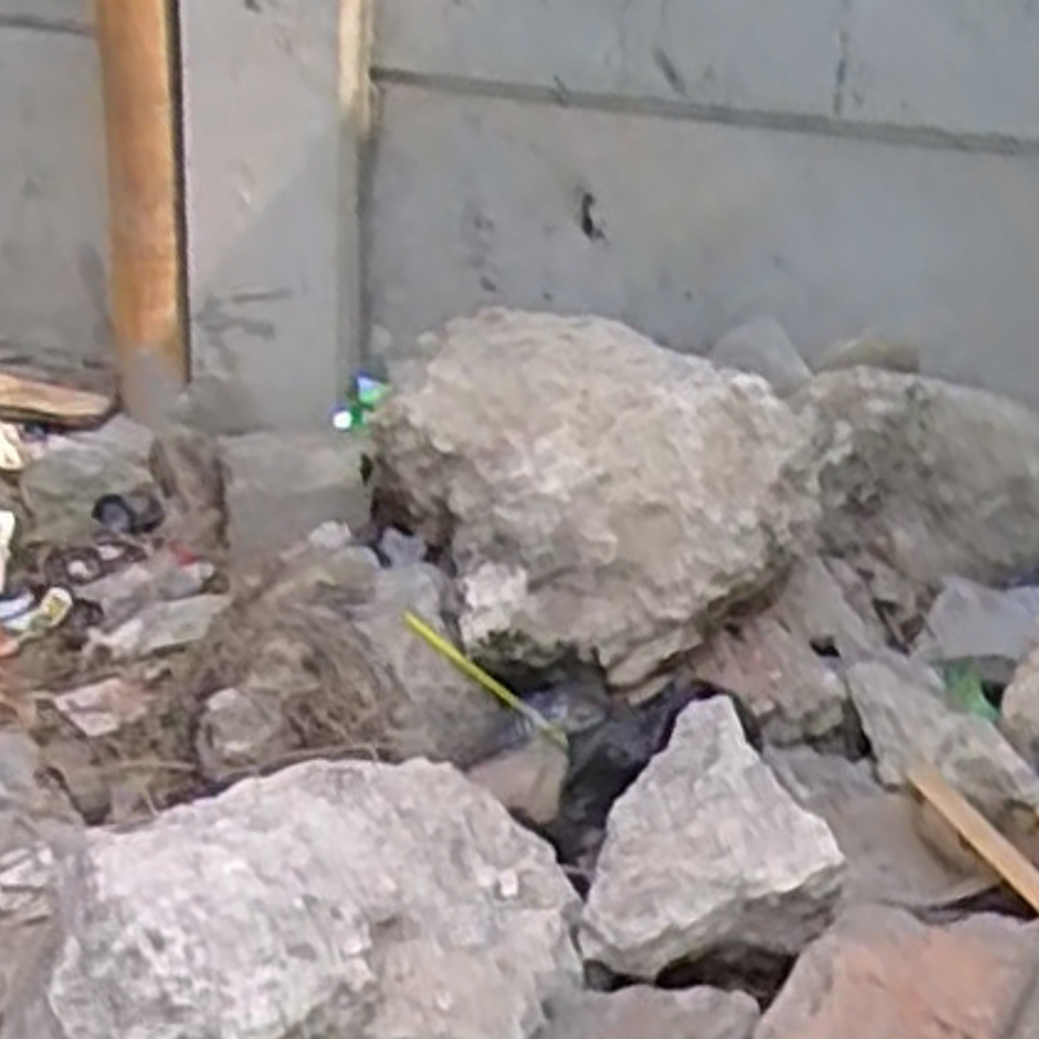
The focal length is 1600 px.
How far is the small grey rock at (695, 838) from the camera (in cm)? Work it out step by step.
Edge pixels: (716, 695), (714, 954)
Physical span ≈ 17.6 cm
Span in the image = √((716 − 714)² + (954 − 695)²) = 259 px
Distance = focal length × physical span / span in the image = 1600 × 17.6 / 259 = 108.7 cm
